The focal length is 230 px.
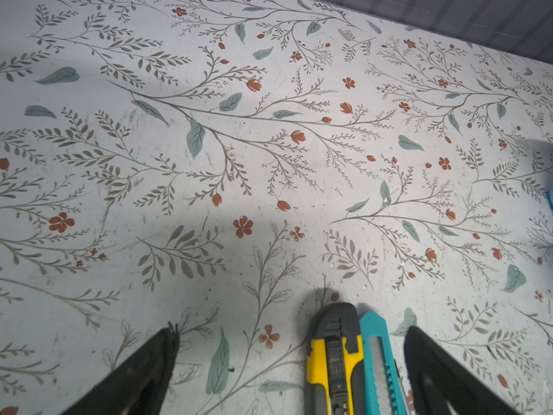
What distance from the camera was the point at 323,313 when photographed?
0.538 ft

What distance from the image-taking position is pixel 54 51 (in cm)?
23.1

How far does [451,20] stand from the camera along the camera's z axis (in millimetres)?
381

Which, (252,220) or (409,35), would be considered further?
(409,35)

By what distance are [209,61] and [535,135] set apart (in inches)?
17.12

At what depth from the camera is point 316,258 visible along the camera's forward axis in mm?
194

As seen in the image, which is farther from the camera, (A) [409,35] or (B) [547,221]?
(A) [409,35]

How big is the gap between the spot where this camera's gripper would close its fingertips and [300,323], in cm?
8.7

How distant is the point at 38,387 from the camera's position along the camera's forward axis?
0.466 ft

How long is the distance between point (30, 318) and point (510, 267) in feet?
1.280

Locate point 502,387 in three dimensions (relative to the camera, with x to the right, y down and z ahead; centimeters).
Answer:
(18.1, 13.4, 17.7)

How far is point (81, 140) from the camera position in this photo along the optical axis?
202mm

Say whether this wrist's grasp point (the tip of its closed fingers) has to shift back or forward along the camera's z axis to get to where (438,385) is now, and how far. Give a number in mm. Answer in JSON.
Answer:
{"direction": "back", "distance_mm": 23}

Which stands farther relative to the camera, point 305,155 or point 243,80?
point 243,80

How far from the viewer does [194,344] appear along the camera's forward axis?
0.160 metres

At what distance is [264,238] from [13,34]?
294 mm

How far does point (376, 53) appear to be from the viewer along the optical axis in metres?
0.311

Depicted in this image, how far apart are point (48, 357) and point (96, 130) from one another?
0.518ft

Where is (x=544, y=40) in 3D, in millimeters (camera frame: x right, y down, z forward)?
(482, -280, 392)

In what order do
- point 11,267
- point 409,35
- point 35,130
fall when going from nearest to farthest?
point 11,267
point 35,130
point 409,35

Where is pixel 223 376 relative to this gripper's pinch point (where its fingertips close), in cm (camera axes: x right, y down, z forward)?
(-3.9, 5.3, 6.2)

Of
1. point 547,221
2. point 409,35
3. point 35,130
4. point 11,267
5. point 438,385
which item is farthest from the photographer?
point 409,35

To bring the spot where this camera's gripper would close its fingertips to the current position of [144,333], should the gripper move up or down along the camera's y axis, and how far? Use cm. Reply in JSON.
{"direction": "down", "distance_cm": 2.6}

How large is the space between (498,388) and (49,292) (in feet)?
1.096

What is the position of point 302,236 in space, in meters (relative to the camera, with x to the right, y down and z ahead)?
(0.023, 0.023, 0.199)

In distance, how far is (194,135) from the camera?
0.220 m

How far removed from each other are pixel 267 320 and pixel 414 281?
0.431 ft
